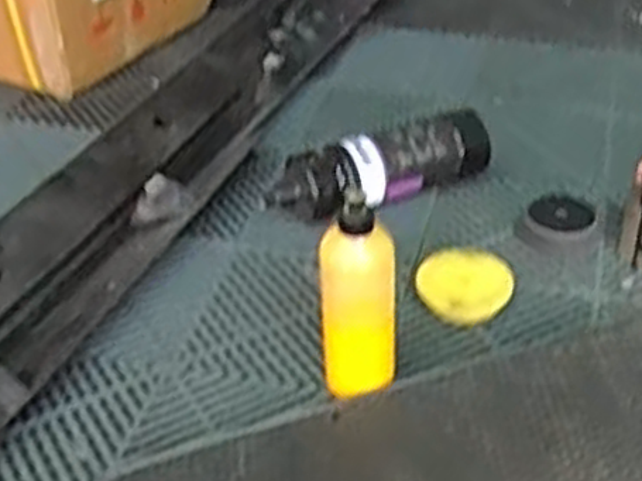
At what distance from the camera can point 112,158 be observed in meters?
1.220

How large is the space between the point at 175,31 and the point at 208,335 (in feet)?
2.335

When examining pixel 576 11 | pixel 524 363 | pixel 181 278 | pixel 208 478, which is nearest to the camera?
pixel 208 478

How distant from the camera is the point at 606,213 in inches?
44.65

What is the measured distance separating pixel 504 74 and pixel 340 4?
0.300 meters

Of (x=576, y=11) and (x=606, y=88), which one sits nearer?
(x=606, y=88)

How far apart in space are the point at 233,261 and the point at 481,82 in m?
0.529

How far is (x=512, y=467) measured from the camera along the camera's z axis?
2.765 feet

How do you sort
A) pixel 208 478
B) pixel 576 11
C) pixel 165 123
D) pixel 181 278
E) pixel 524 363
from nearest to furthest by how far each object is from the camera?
pixel 208 478 → pixel 524 363 → pixel 181 278 → pixel 165 123 → pixel 576 11

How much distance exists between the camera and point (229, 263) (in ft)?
3.639

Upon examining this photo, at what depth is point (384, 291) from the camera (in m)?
0.874

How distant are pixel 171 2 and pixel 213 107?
0.332 meters

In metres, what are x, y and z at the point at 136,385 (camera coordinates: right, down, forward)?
(-0.173, 0.138, 0.980)

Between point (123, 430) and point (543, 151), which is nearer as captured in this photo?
point (123, 430)

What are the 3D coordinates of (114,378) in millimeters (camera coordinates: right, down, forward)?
(-194, 132, 988)

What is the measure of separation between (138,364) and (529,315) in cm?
39.1

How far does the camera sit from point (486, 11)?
5.283 feet

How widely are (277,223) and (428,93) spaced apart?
1.307 ft

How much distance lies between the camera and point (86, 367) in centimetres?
99.9

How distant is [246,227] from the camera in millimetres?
1166

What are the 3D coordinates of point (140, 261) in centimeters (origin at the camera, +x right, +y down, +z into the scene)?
(-18.9, 2.3, 110.0)

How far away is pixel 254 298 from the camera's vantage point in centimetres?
106.6

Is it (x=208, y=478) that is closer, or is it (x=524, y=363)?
(x=208, y=478)
